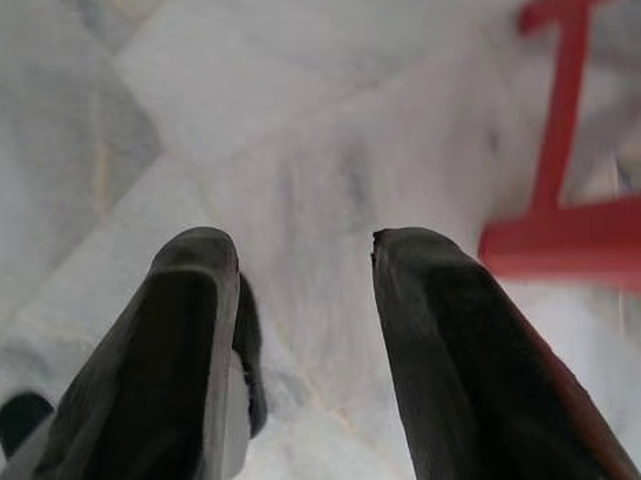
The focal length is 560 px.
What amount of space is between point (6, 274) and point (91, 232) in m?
0.115

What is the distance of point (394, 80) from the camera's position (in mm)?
660

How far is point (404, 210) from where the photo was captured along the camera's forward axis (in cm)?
66.4

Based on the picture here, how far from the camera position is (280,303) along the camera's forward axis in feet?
2.153

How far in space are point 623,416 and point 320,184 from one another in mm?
451

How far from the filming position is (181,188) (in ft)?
2.129

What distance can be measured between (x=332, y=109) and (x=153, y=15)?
0.811ft

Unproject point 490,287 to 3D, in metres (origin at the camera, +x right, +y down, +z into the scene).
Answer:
(0.022, 0.006, 0.073)

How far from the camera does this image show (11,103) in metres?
0.637

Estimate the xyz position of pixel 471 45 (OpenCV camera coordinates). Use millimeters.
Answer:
(183, -236, 665)

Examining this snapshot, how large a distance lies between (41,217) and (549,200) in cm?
56.5

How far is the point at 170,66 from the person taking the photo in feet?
2.116

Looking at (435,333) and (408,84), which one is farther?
(408,84)

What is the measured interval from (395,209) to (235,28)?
0.293 m

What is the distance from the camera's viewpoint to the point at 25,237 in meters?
0.641

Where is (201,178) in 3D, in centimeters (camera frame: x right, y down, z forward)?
(-14.4, -7.3, 65.0)

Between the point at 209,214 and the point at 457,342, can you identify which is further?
the point at 209,214

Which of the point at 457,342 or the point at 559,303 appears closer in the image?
the point at 457,342

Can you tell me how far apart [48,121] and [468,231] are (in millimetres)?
522

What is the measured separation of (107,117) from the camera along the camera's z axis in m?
0.642

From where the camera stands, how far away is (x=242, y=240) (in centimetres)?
65.4
